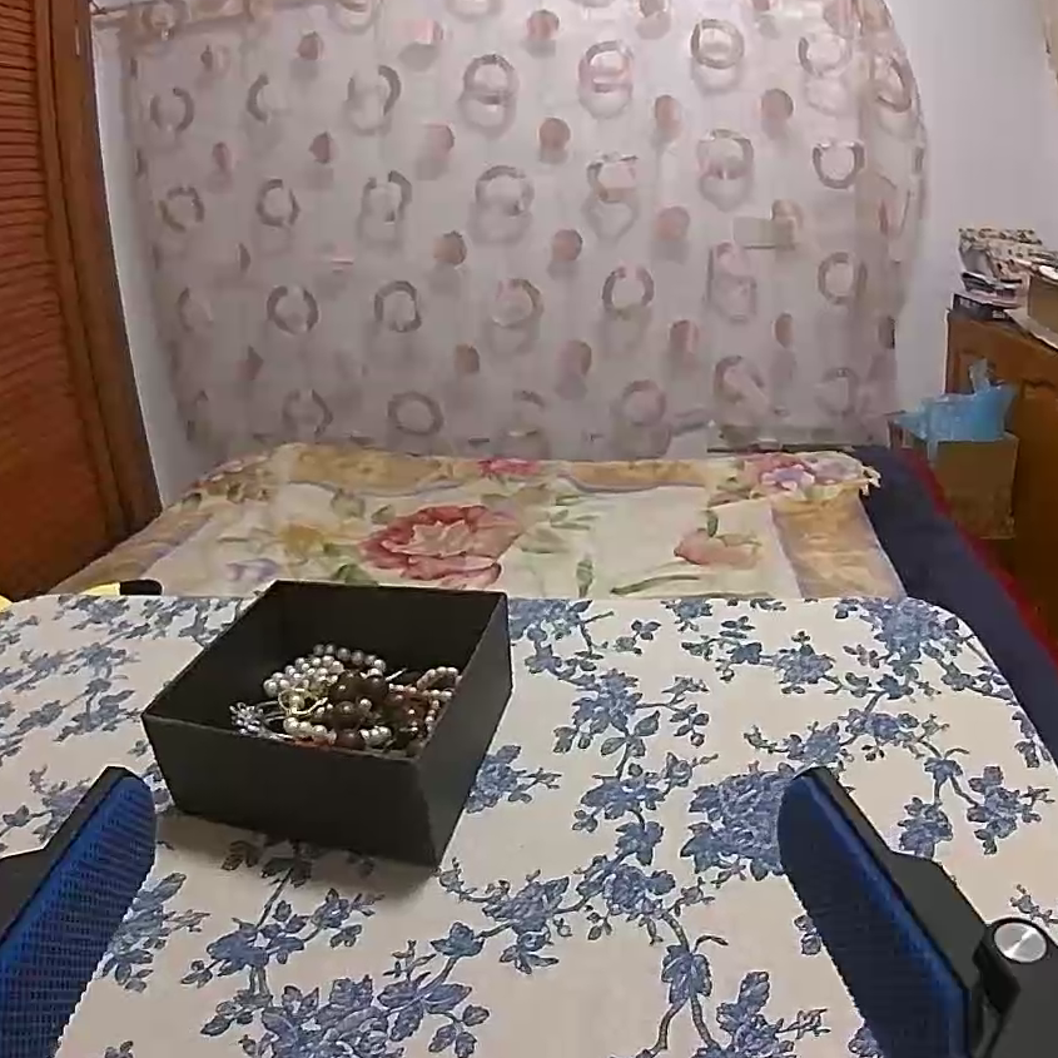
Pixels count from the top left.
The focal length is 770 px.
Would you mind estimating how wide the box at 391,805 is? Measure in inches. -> 5.7
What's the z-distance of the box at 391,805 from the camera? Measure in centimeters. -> 27.5
